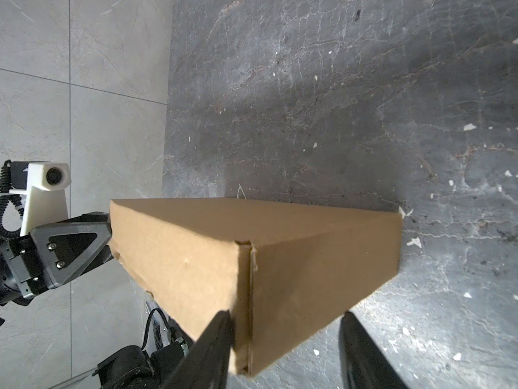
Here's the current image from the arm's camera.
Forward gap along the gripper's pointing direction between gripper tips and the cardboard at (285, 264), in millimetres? 16 millimetres
